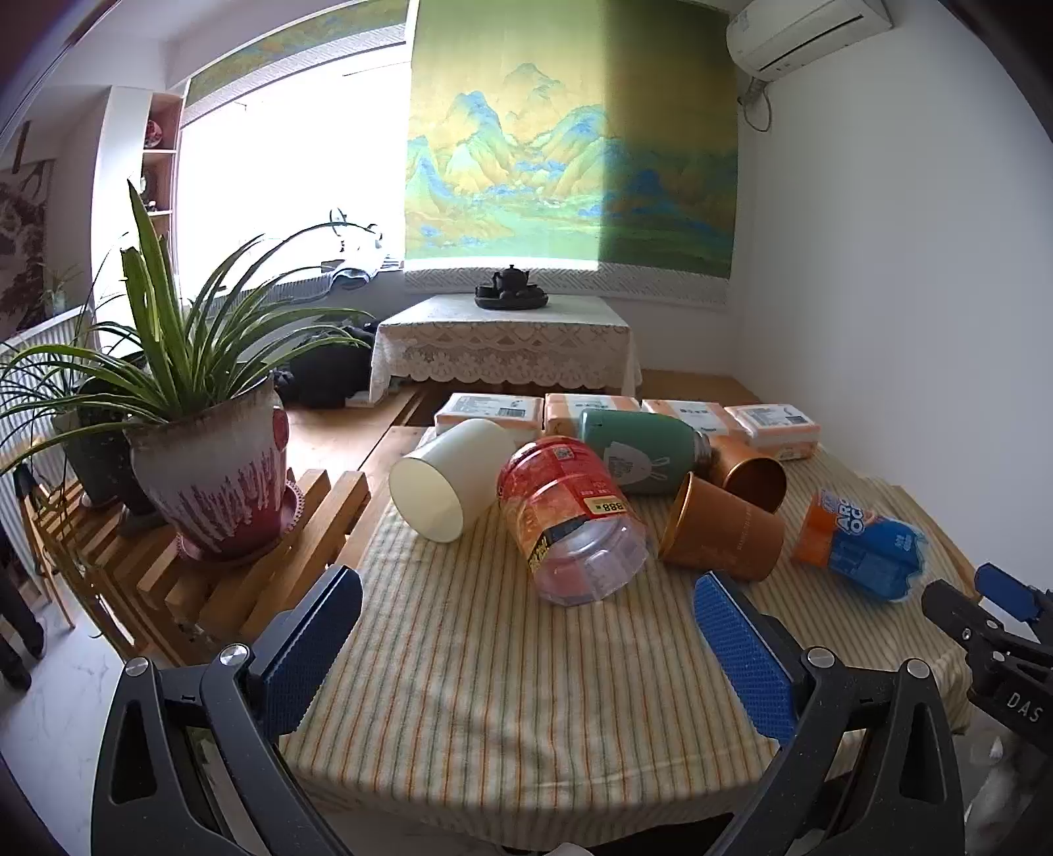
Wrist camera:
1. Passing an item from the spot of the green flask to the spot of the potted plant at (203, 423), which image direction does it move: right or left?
left
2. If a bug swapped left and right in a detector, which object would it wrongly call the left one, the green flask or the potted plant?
the green flask
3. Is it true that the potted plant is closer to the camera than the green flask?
yes
